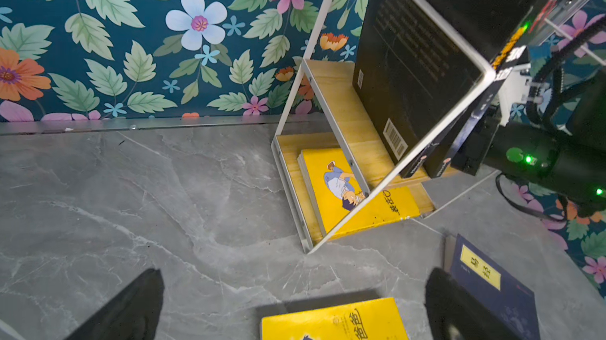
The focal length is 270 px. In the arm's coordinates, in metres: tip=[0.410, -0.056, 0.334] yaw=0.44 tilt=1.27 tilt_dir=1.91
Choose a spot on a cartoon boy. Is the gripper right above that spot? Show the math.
Cartoon boy: at (336, 177)
Spot straight below the gripper: below the picture
Error right in the picture: about 0.161 m
Error up in the picture: about 0.255 m
Picture right, in the arm's axes = (cos(yaw), sin(yaw)) = (cos(0.44), sin(0.44)) = (0.905, 0.426)
Picture up, in the arm's axes = (-sin(yaw), cos(yaw)) = (-0.426, 0.905)
Move = error right * picture right + error up * picture up = 0.161 * (0.905, 0.426) + 0.255 * (-0.426, 0.905) = (0.037, 0.299) m
Goal = tip + move = (0.410, -0.056) + (0.037, 0.299) = (0.447, 0.243) m
Distance to move = sqrt(0.037^2 + 0.299^2) = 0.301 m
Lined up (within 0.02 m)? 0.301 >= 0.02, so no
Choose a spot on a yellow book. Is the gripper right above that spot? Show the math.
Yellow book: at (355, 335)
Spot straight below the gripper: below the picture
Error right in the picture: about 0.186 m
Error up in the picture: about 0.045 m
Picture right, in the arm's axes = (cos(yaw), sin(yaw)) = (cos(0.44), sin(0.44)) = (0.905, 0.426)
Picture up, in the arm's axes = (-sin(yaw), cos(yaw)) = (-0.426, 0.905)
Move = error right * picture right + error up * picture up = 0.186 * (0.905, 0.426) + 0.045 * (-0.426, 0.905) = (0.149, 0.120) m
Goal = tip + move = (0.410, -0.056) + (0.149, 0.120) = (0.559, 0.064) m
Distance to move = sqrt(0.149^2 + 0.120^2) = 0.191 m
Lined up (within 0.02 m)? 0.191 >= 0.02, so no
